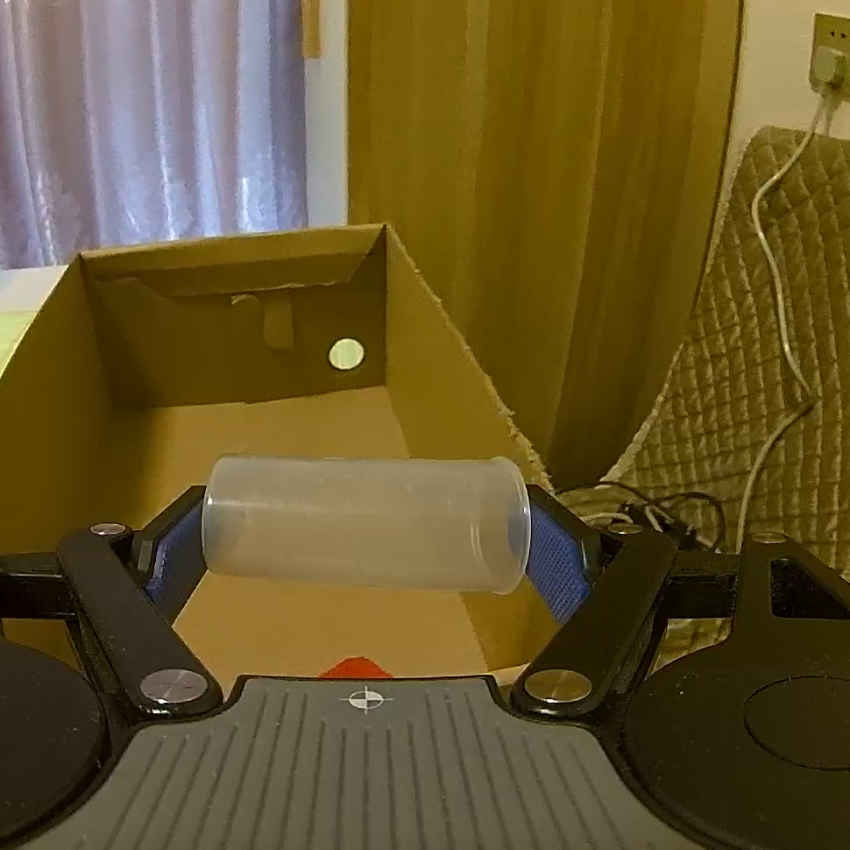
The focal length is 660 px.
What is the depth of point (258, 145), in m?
1.486
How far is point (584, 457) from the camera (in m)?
0.983
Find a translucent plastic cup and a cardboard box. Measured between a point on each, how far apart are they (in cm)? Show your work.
Translucent plastic cup: at (451, 527), depth ≈ 12.3 cm
Cardboard box: at (159, 360), depth ≈ 45.1 cm
Difference across the image ≈ 16.5 cm
Depth difference = 45.1 − 12.3 = 32.8 cm
Total distance = √(difference across the image² + depth difference²) = √(16.5² + 32.8²) = 36.7 cm
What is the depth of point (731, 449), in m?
0.675
